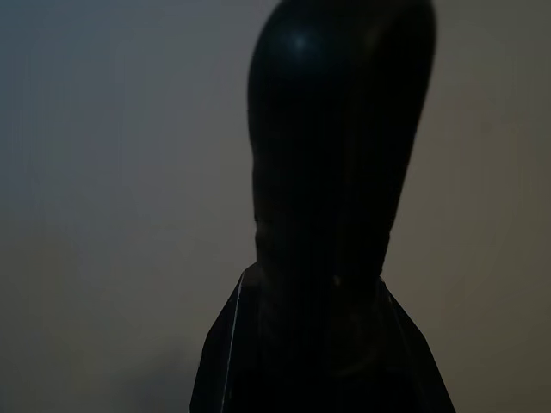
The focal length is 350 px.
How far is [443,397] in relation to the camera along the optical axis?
68mm

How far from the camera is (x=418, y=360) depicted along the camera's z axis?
0.239 feet

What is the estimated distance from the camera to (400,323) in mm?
79
